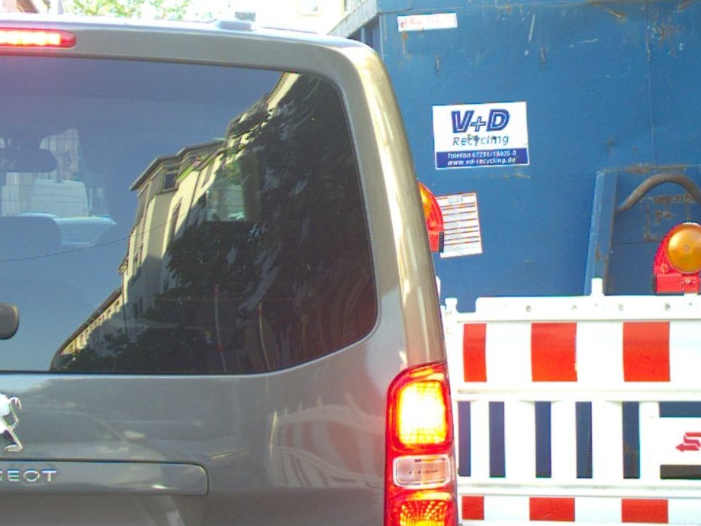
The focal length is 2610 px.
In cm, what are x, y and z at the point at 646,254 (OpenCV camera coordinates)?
(140, -4, 1236)

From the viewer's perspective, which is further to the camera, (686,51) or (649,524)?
(686,51)

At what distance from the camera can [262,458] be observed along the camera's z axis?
4829 mm

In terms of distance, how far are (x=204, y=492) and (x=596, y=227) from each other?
25.3 ft

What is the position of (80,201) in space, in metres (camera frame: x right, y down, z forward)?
(-0.49, -0.11, 4.75)

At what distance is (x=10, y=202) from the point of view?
4878mm

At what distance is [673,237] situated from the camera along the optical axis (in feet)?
40.7

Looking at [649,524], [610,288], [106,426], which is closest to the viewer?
[106,426]

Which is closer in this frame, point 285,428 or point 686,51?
point 285,428

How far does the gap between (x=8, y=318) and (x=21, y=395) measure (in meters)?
0.16

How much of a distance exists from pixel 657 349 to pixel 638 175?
166 centimetres

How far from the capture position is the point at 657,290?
40.6 feet

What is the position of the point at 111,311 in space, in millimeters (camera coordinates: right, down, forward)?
(-447, 89, 4882)

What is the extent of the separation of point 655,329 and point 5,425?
652cm

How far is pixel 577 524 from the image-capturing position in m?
11.0

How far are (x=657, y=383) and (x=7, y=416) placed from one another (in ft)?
21.0

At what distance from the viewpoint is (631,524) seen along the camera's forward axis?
1089 cm

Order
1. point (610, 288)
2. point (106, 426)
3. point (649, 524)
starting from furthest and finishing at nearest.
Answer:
point (610, 288)
point (649, 524)
point (106, 426)

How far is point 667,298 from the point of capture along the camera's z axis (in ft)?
40.7

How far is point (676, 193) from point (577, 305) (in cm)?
69

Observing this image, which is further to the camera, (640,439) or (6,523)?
(640,439)

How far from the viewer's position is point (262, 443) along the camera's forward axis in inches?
191

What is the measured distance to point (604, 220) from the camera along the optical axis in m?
12.4
